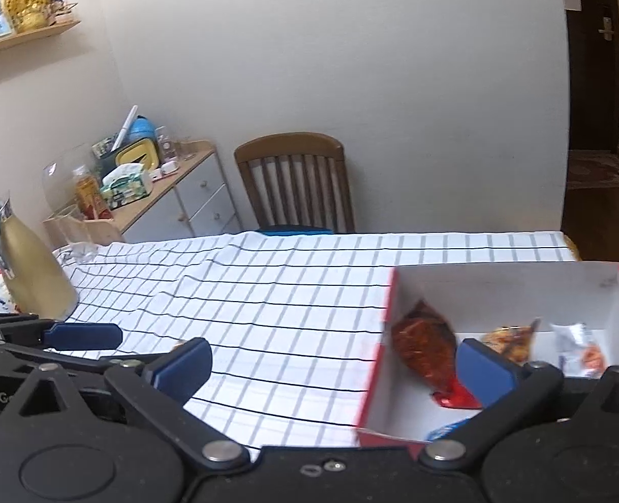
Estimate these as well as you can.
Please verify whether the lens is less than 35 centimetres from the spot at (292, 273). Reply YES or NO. NO.
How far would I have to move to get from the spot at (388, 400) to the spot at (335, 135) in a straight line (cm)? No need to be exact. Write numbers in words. One hundred four centimetres.
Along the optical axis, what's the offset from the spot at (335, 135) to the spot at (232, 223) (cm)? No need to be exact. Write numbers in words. Twenty-two centimetres.
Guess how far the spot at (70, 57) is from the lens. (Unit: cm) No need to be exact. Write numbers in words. One hundred two centimetres.
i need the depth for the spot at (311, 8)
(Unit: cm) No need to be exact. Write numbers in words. One hundred one centimetres.
